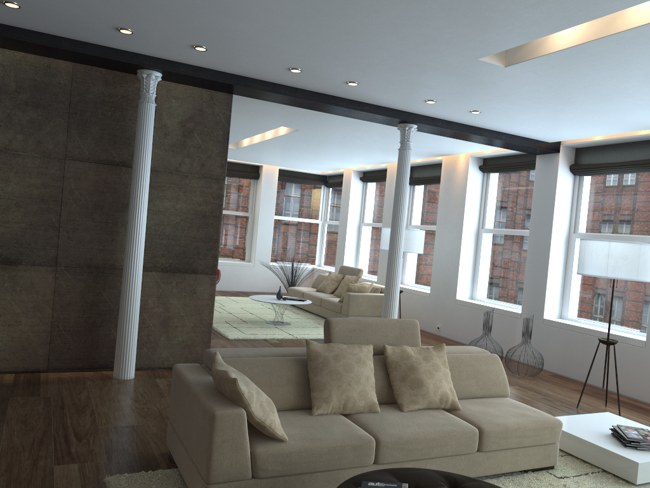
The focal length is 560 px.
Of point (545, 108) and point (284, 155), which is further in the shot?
point (284, 155)

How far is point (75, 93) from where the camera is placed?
17.2 ft

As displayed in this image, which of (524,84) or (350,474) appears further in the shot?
(524,84)

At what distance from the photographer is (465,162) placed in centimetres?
917

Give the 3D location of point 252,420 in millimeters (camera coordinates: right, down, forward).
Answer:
(-383, 937, 2994)

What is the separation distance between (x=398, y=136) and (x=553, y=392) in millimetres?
3897

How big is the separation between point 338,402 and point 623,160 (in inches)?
210

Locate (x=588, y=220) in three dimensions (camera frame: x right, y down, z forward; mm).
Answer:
(3491, -307, 7451)

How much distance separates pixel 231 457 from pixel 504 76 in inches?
146

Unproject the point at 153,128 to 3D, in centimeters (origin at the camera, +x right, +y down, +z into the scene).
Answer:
(-169, -115, 558)

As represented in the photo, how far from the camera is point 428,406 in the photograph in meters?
3.88

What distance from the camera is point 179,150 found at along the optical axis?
5704 millimetres

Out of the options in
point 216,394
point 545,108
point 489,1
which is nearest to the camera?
point 216,394

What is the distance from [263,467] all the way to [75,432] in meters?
1.70

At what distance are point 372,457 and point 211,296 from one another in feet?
10.2

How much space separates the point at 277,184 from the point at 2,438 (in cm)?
1053

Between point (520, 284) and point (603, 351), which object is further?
point (520, 284)

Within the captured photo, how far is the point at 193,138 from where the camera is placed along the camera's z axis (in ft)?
18.9

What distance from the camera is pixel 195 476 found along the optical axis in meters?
3.01

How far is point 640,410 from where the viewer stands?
586 cm

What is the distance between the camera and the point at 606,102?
5267 mm

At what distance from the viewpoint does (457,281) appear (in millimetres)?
9135

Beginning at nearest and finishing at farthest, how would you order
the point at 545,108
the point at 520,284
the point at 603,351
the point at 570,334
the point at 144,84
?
the point at 144,84
the point at 545,108
the point at 603,351
the point at 570,334
the point at 520,284
